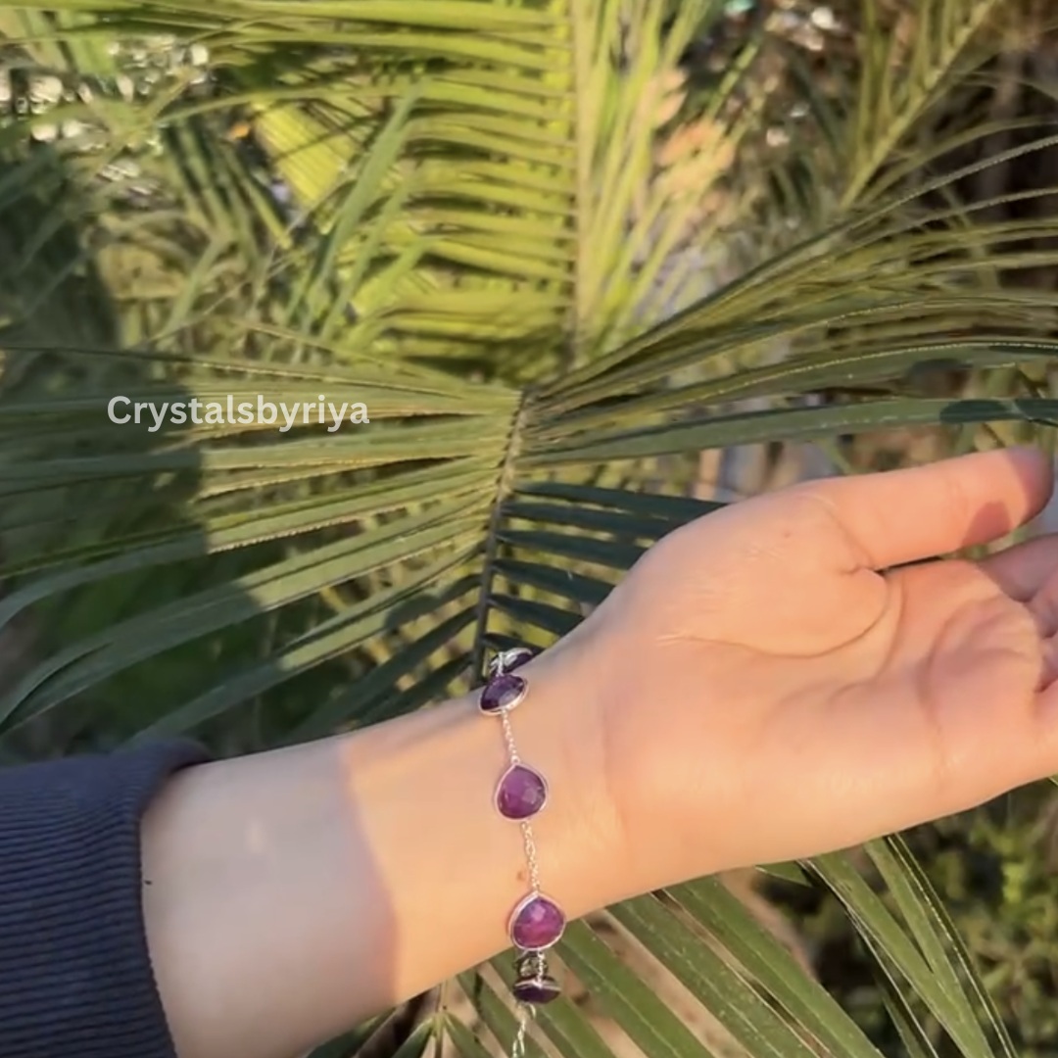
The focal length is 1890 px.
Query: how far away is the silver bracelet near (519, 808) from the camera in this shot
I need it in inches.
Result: About 16.1 in from the camera.
